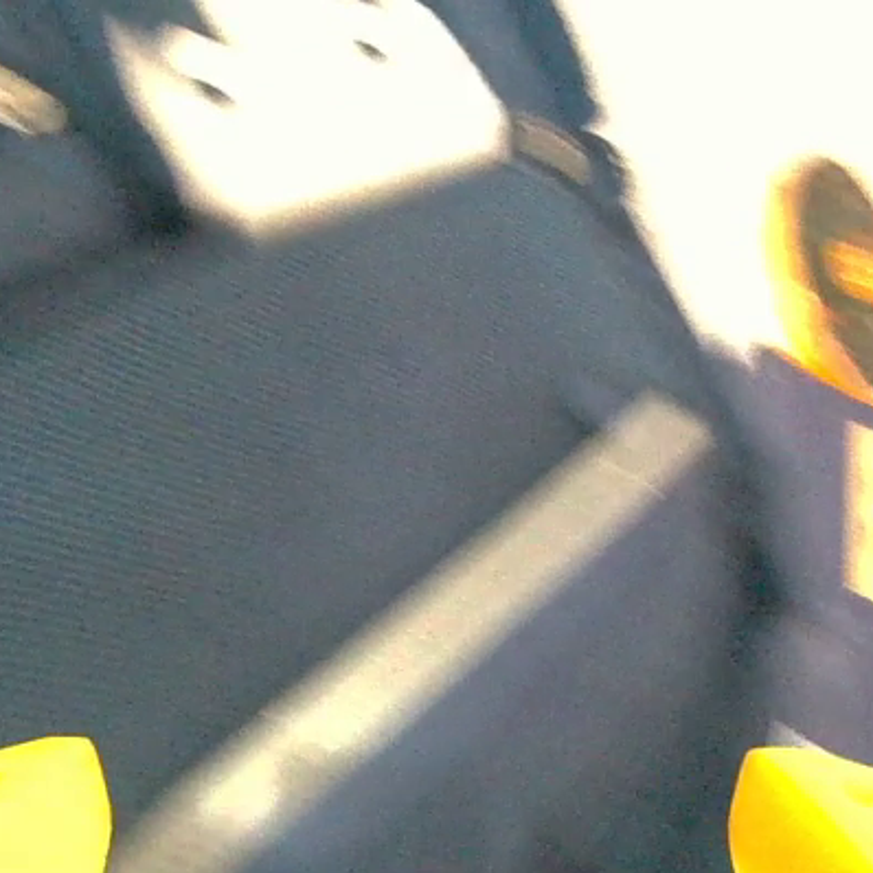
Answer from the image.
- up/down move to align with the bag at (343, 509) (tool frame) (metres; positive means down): 0.023
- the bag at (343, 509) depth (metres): 0.200
